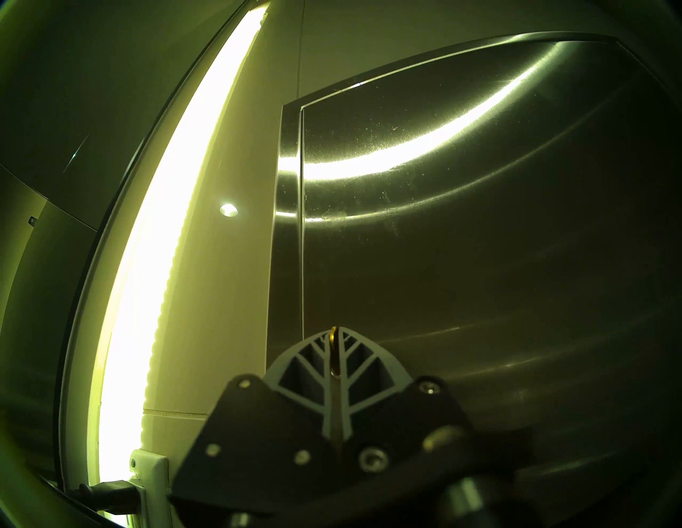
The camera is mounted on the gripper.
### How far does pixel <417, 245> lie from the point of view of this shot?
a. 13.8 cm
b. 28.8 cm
a.

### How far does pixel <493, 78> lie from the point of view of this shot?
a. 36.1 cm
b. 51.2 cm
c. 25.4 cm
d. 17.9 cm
d.

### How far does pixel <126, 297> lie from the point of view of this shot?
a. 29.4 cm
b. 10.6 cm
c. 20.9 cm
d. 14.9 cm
c.

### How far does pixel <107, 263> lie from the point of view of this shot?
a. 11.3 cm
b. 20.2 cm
b.

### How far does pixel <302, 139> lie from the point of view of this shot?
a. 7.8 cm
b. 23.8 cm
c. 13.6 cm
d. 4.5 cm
b.

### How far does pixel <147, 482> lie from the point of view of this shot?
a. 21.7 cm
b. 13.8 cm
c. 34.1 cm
b.

